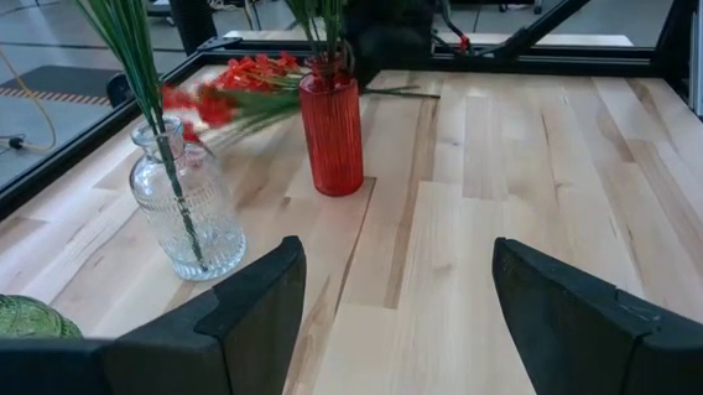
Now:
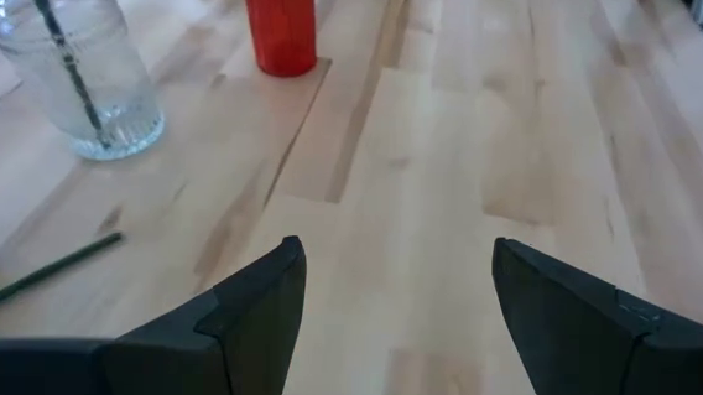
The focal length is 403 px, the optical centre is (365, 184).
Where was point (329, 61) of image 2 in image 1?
[374, 179]
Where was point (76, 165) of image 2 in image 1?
[180, 285]
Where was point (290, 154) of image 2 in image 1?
[350, 266]
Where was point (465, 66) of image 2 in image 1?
[490, 174]
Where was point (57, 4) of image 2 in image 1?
[181, 172]
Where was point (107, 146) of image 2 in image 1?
[205, 270]
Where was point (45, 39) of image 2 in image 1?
[171, 198]
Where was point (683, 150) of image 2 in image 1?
[696, 240]
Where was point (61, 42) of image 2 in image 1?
[181, 201]
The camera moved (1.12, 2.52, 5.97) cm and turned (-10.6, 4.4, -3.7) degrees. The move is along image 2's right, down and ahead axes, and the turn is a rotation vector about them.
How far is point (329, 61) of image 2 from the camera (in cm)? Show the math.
In image 1: (374, 179)
Lens distortion: small
Without the rotation = (374, 179) rotated by (10.6, -4.4, 3.7) degrees = (346, 103)
Parallax in y = 103 − 61 = 42 px
Pixels from centre = 103 − 184 = -81 px
Depth = (focal length × move down − pixels from centre × move ahead) ÷ parallax = (403 × 2.52 − (-81) × 5.97) ÷ 42 = (1015.56 − (-483.57)) ÷ 42 = 1499.13 ÷ 42 = 35.7 cm
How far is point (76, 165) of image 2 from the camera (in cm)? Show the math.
In image 1: (180, 285)
Lens distortion: small
Without the rotation = (180, 285) rotated by (10.6, -4.4, 3.7) degrees = (143, 198)
Parallax in x = 143 − 76 = 67 px
Pixels from centre = 143 − 365 = -222 px
Depth = (focal length × move right − pixels from centre × move ahead) ÷ parallax = (403 × 1.12 − (-222) × 5.97) ÷ 67 = (451.36 − (-1325.34)) ÷ 67 = 1776.7 ÷ 67 = 26.5 cm
